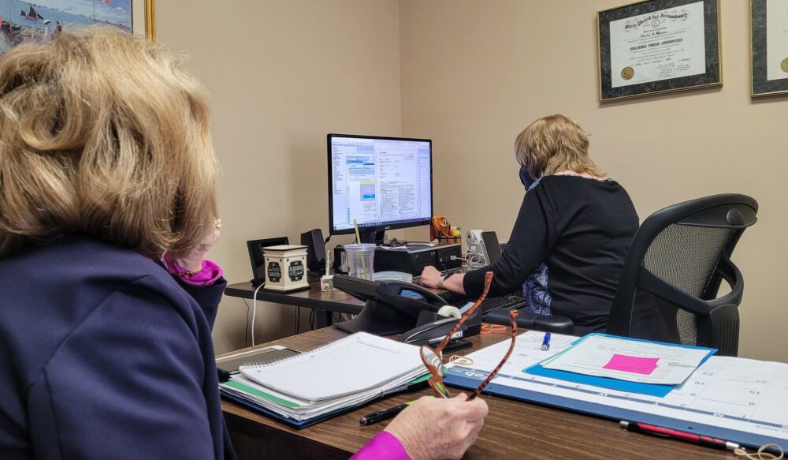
Work out how far the desk telephone is from the camera's viewpoint.
[A] 17 inches
[B] 31 inches
[C] 55 inches
[D] 100 inches
Answer:
C
What does the pen at (678,435) measure lengthwise?
[A] 5 inches
[B] 4 inches
[C] 3 inches
Answer:
A
How long is the spiral notebook?
[A] 11 inches
[B] 7 inches
Answer:
A
Give me a length estimate for the eyeglasses at (436,353).
[A] 3 inches
[B] 6 inches
Answer:
B
Actual length of the blue folder, please.
[A] 21 inches
[B] 10 inches
Answer:
B
